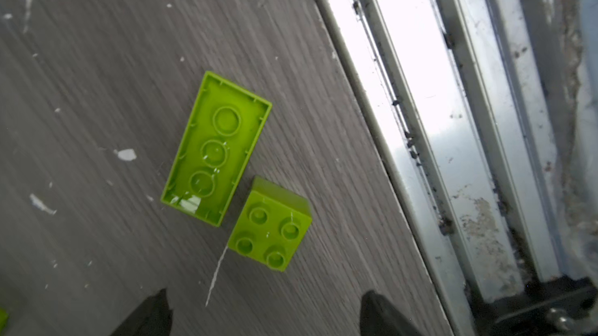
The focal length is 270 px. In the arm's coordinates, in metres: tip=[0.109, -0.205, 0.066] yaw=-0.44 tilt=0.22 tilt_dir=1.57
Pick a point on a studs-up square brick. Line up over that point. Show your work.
Studs-up square brick: at (269, 223)
Where the gripper would land: (266, 249)
Offset right in the picture: about 0.001 m
Offset up in the picture: about 0.012 m
Picture right, in the arm's axes = (cos(yaw), sin(yaw)) = (cos(-0.44), sin(-0.44)) = (0.905, -0.426)
Picture up, in the arm's axes = (-sin(yaw), cos(yaw)) = (0.426, 0.905)
Move = offset right * picture right + offset up * picture up = 0.001 * (0.905, -0.426) + 0.012 * (0.426, 0.905) = (0.006, 0.010) m
Goal = tip + move = (0.109, -0.205) + (0.006, 0.010) = (0.115, -0.195) m
Distance to move = sqrt(0.006^2 + 0.010^2) = 0.012 m
Lined up before moving (within 0.02 m)? 0.012 < 0.02, so yes
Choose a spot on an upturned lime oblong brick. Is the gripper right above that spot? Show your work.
Upturned lime oblong brick: at (216, 148)
Where the gripper would land: (266, 249)
Offset right in the picture: about -0.026 m
Offset up in the picture: about 0.043 m
Picture right, in the arm's axes = (cos(yaw), sin(yaw)) = (cos(-0.44), sin(-0.44)) = (0.905, -0.426)
Picture up, in the arm's axes = (-sin(yaw), cos(yaw)) = (0.426, 0.905)
Move = offset right * picture right + offset up * picture up = -0.026 * (0.905, -0.426) + 0.043 * (0.426, 0.905) = (-0.005, 0.050) m
Goal = tip + move = (0.109, -0.205) + (-0.005, 0.050) = (0.104, -0.155) m
Distance to move = sqrt((-0.005)^2 + 0.050^2) = 0.050 m
Lined up (within 0.02 m)? 0.050 >= 0.02, so no
